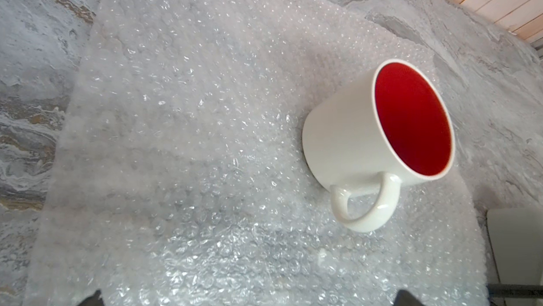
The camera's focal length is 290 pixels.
Operator: Please tell me how long the white mug at (380, 145) is. Give it in cm.
Robot: 11.5
